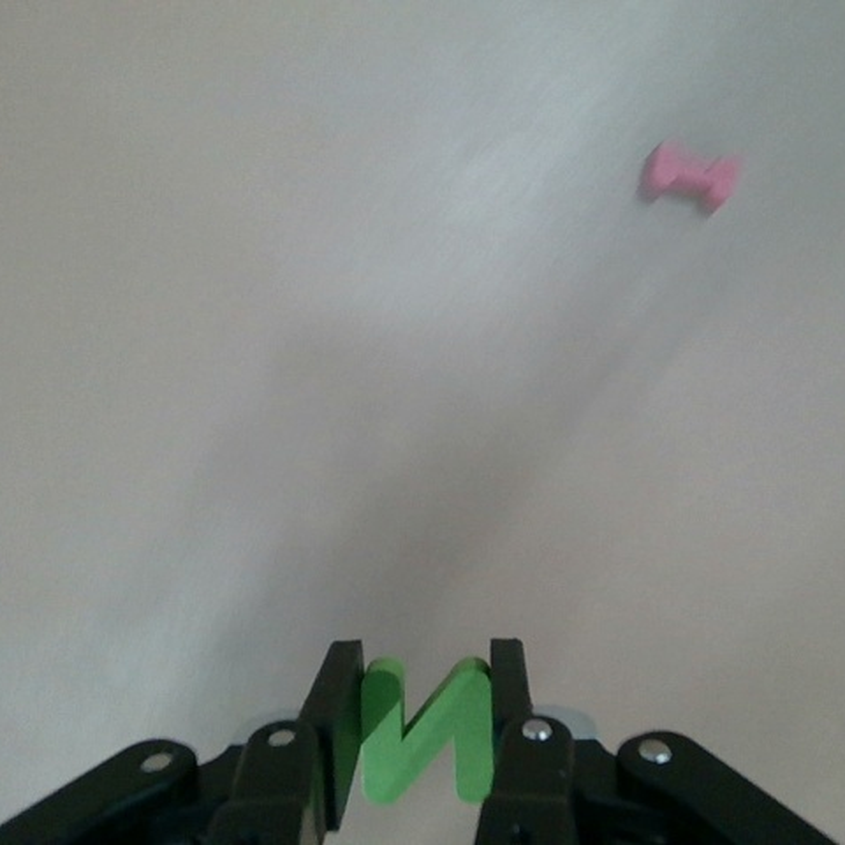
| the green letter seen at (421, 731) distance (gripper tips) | 1.7 cm |
